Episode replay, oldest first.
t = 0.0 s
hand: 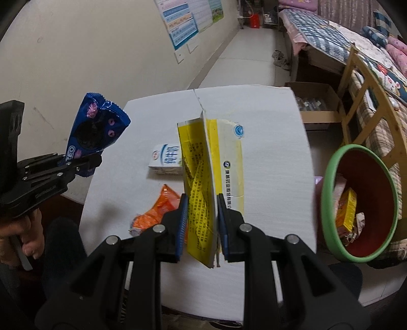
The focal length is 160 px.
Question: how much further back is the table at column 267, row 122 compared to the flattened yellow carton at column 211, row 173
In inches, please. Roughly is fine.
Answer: 9 in

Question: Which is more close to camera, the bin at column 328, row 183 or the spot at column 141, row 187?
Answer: the bin at column 328, row 183

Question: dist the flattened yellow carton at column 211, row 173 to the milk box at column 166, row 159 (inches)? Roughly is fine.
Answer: 8 in

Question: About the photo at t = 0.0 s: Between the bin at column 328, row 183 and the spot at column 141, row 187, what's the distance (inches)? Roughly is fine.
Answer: 14 in

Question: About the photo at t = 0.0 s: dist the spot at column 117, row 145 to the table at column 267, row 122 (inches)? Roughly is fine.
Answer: 16 in

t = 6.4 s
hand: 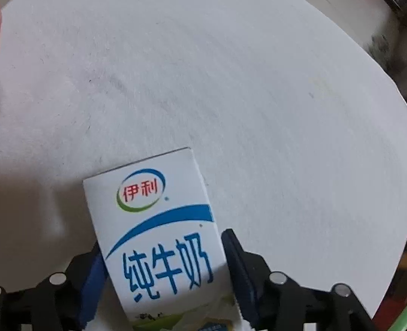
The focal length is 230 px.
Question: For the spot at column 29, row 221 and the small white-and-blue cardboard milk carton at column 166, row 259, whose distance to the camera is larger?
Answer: the spot at column 29, row 221

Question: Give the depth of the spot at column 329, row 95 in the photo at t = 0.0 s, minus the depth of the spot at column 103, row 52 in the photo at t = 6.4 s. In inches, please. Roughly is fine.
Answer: 17 in

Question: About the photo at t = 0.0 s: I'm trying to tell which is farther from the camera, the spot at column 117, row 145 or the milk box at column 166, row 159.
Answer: the spot at column 117, row 145

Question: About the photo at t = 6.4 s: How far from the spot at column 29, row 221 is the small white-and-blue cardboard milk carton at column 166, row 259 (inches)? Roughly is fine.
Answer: 5 in

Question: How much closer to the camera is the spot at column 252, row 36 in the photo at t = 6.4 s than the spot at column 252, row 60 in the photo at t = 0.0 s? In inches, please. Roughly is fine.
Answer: 41 in

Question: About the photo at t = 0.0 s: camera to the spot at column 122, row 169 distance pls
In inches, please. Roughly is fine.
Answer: 14 in

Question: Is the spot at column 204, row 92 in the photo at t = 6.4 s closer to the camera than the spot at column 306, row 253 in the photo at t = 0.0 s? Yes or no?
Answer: no

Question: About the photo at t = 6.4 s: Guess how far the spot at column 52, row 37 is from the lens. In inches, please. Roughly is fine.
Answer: 6 in

